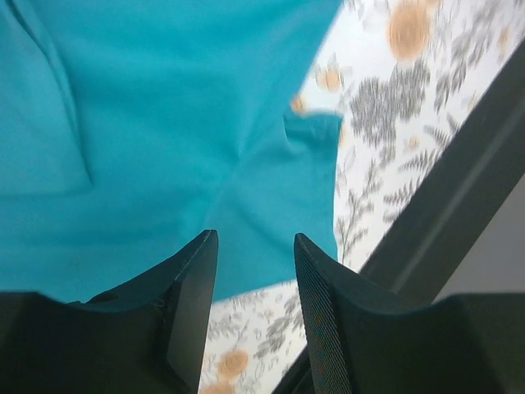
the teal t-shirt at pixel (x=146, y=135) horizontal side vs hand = Left.
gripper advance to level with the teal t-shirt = 0.079 m.
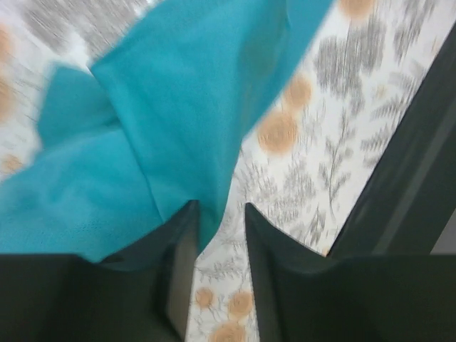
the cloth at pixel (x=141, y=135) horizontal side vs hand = Left.
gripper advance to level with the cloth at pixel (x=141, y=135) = 0.035 m.
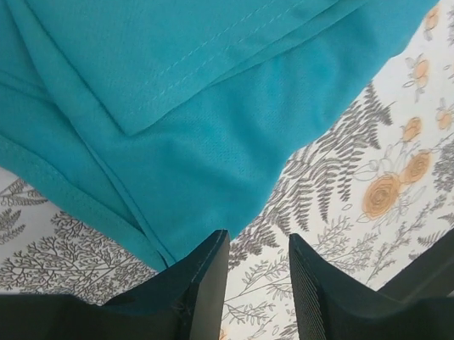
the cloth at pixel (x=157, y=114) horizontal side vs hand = Left.
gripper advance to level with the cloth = 0.040 m.
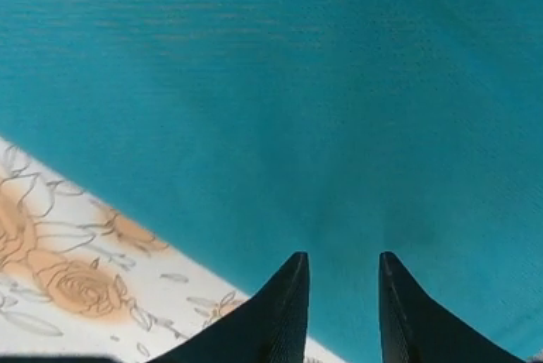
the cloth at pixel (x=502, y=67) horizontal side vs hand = Right.
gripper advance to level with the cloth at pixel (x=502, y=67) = 0.030 m.
